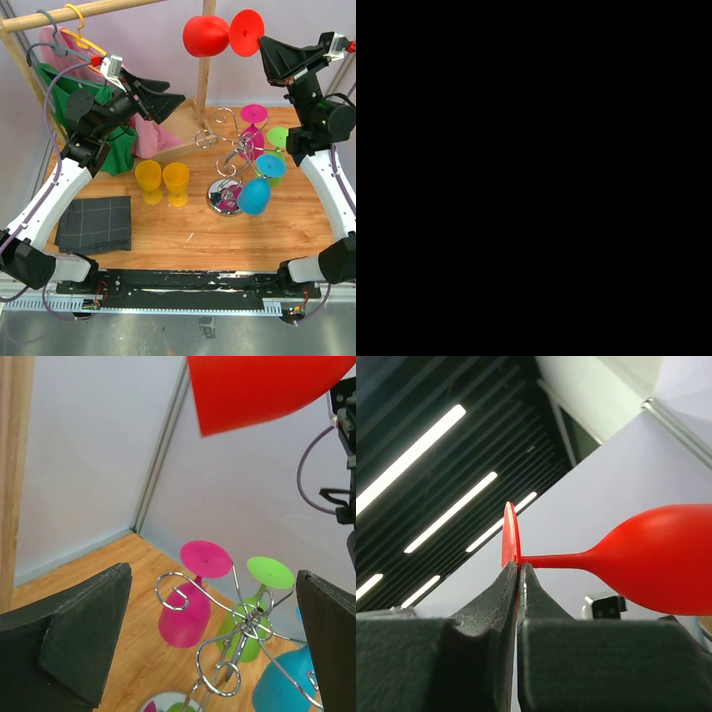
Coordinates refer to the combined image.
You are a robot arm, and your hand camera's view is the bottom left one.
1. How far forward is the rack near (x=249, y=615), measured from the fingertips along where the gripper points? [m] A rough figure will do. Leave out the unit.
0.07
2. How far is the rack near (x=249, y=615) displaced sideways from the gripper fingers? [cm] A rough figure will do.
4 right
